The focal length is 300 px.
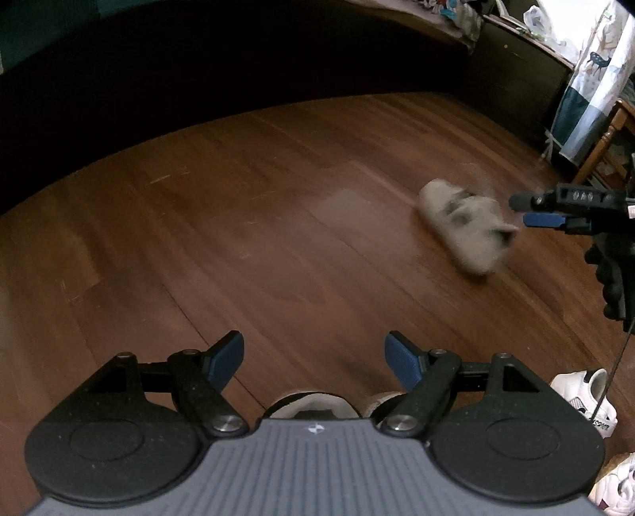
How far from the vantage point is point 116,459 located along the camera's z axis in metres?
0.039

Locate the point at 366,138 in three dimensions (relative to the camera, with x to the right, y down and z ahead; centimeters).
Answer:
(9.0, -23.8, 52.7)

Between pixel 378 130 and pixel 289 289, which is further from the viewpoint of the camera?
pixel 378 130

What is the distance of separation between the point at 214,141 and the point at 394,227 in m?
0.298

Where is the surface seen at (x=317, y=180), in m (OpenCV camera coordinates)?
(-0.003, -0.115, 0.398)

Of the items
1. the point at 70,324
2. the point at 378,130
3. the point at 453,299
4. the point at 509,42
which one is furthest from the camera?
the point at 509,42

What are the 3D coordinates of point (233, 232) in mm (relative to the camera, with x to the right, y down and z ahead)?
(-90, -33, 306)

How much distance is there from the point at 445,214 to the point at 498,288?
126 mm

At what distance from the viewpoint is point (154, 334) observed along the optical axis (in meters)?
0.217

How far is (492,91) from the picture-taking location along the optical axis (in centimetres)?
102.4

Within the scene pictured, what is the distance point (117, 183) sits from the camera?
0.316 metres

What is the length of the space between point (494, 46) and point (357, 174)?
1.200 metres

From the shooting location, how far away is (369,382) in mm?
235

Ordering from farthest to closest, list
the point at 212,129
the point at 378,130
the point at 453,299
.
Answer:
the point at 378,130
the point at 212,129
the point at 453,299

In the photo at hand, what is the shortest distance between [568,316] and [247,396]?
483 millimetres

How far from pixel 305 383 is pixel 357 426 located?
0.175m

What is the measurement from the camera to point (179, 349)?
215 mm

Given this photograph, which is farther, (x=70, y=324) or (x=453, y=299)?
(x=453, y=299)

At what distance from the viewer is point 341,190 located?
1.297 ft

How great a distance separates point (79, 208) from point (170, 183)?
0.419 ft

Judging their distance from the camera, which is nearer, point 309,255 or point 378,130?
point 309,255

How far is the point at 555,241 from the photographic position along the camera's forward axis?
1.619ft

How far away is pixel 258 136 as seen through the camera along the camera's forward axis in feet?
1.459
